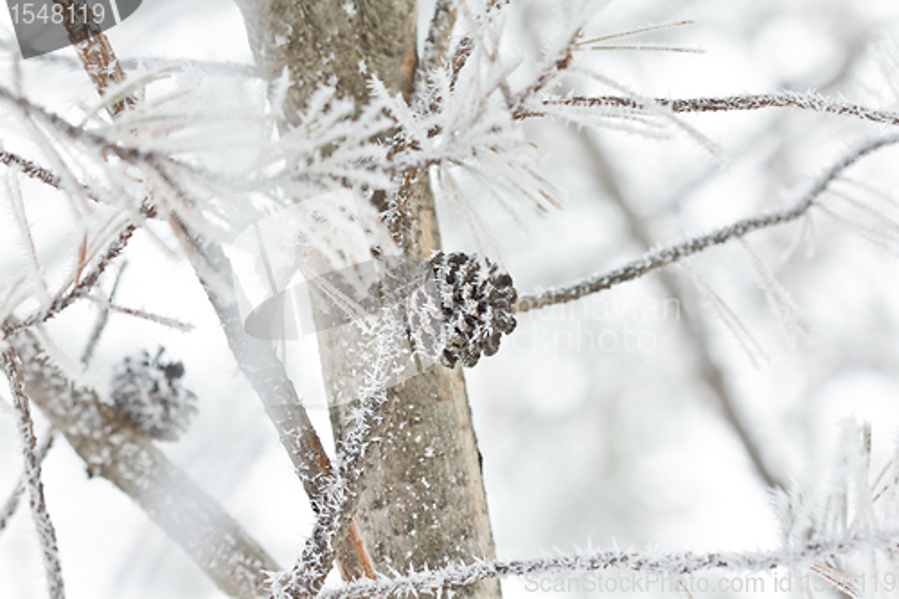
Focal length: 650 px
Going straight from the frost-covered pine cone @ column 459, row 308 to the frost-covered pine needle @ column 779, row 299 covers 140 mm.
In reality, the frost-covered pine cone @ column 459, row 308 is 38 mm wide.
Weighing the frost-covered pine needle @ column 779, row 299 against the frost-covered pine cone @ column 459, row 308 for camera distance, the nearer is the frost-covered pine cone.
